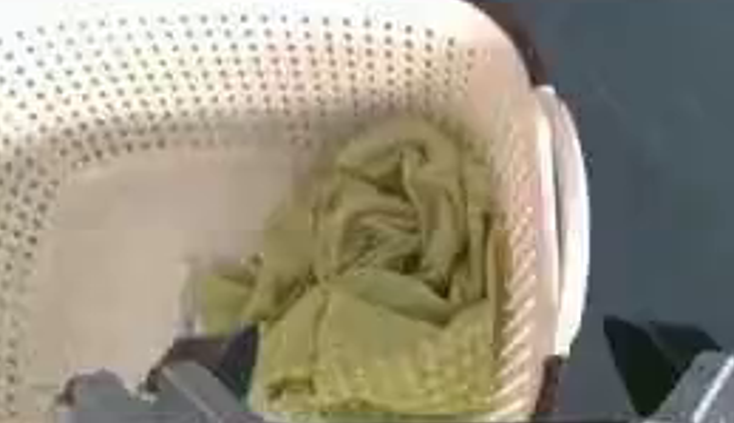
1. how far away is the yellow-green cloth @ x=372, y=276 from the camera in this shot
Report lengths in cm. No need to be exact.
56 cm, roughly.
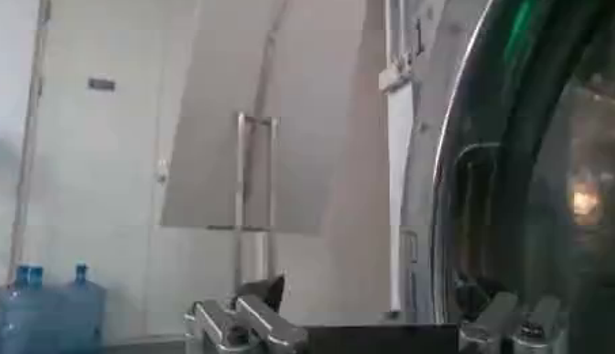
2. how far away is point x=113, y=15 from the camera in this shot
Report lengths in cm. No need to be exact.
309 cm, roughly.
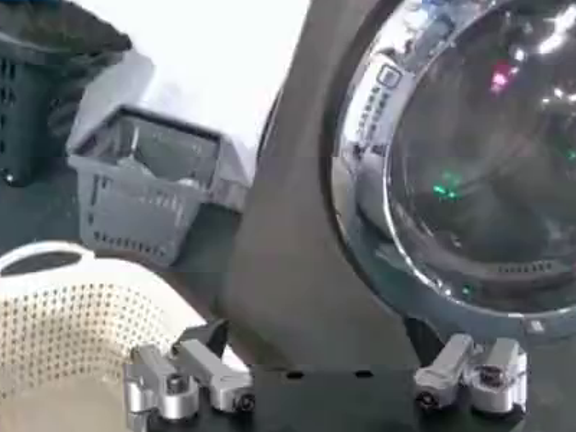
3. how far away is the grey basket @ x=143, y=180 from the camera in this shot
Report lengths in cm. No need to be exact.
90 cm, roughly.
